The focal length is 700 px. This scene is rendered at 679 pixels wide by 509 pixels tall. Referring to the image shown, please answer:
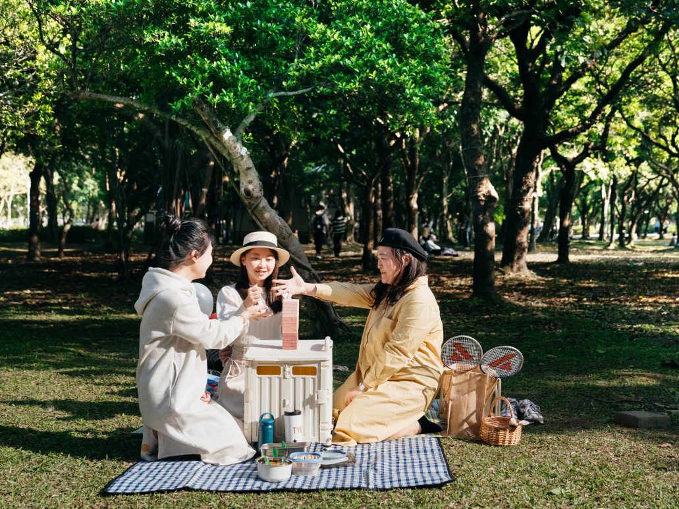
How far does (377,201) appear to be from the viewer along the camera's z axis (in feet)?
70.1

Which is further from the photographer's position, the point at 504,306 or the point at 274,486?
the point at 504,306

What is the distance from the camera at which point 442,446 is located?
5416 millimetres

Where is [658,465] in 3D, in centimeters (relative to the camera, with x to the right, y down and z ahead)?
(223, 147, 493)

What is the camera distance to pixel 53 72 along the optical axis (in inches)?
441

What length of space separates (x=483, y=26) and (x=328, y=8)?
465 cm

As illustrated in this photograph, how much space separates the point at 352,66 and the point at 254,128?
31.2 feet

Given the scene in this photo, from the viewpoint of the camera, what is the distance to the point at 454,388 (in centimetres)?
575

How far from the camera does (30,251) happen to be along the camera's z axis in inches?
971

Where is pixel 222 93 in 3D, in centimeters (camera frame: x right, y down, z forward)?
(-150, -205, 896)

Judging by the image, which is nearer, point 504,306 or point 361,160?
point 504,306

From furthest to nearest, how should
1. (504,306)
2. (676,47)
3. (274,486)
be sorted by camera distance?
(676,47) > (504,306) > (274,486)

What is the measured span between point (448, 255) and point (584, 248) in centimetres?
1135

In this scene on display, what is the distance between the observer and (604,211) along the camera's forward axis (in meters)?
38.4

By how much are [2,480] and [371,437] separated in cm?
258

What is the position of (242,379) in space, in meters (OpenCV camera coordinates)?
(-0.75, 0.97, 5.46)

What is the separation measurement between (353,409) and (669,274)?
16177mm

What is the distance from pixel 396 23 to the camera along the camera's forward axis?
947 cm

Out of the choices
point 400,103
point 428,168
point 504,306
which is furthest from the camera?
point 428,168

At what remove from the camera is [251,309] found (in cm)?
502

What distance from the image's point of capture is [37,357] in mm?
9464

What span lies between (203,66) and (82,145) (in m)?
15.0

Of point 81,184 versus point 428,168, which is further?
point 81,184
